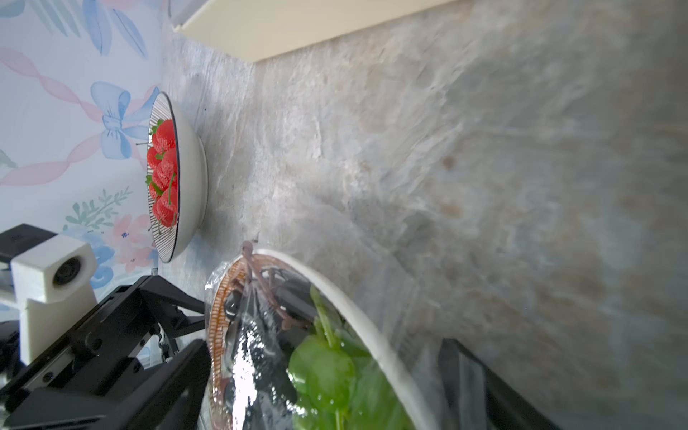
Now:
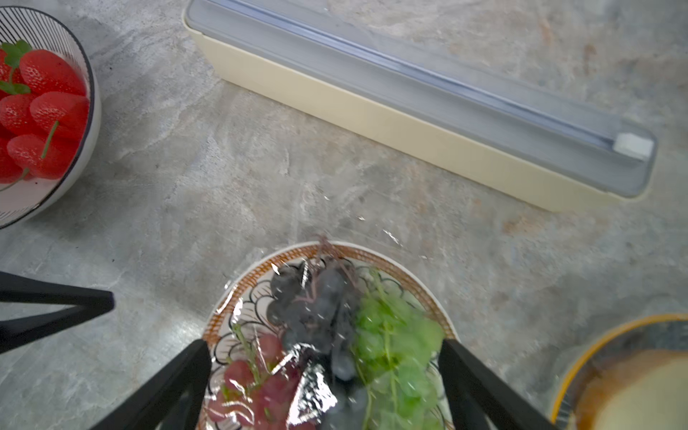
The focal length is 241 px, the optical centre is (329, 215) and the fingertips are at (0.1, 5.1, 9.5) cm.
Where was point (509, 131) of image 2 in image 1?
out of view
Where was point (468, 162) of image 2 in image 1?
out of view
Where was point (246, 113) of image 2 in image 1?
[274, 90]
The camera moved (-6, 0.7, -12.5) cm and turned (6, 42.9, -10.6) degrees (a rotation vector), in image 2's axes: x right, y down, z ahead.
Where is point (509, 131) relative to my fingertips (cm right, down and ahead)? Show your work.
Same point in image 1: out of view, so can't triangulate
Depth by eye: about 16.9 cm
Right of the camera: about 12.7 cm
Down from the camera: about -5.5 cm
From the fingertips = (right, down, depth) - fingertips = (12.7, -5.5, 16.9) - (0.1, 5.1, 9.5) = (12.6, -10.6, 7.4) cm
Between the fingers? no
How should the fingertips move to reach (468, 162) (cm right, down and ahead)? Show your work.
Same point in image 1: out of view, so can't triangulate
Depth by eye: about 20.0 cm
Right of the camera: about 11.6 cm
Down from the camera: about -4.1 cm
From the fingertips = (right, down, depth) - fingertips = (11.6, -4.1, 20.0) - (0.1, 5.1, 9.5) = (11.5, -9.2, 10.5) cm
Between the fingers? no
